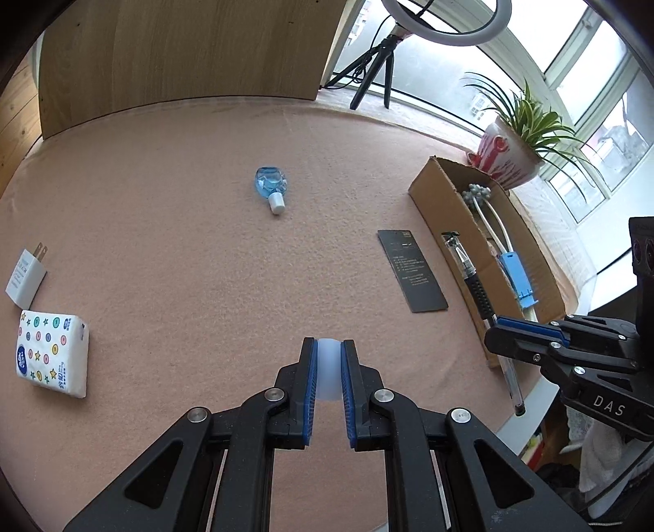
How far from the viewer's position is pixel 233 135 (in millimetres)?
265

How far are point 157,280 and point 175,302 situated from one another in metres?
0.025

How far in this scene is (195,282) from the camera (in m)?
0.171

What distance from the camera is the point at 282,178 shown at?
231mm

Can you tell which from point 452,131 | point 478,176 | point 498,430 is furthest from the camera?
point 452,131

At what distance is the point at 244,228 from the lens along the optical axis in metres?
0.207

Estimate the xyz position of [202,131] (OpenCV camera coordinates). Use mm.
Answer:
(-163, -191, 254)

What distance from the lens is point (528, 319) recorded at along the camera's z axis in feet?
0.803

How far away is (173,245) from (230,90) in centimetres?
32.4

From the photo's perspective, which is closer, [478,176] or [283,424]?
[283,424]

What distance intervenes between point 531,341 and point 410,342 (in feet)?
0.354

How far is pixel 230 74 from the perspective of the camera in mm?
289

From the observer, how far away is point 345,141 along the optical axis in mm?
330

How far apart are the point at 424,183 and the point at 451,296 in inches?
5.61

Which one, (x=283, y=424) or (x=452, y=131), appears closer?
(x=283, y=424)

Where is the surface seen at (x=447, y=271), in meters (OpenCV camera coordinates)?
(0.137, -0.008, 0.266)

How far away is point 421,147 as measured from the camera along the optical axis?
42.0 cm
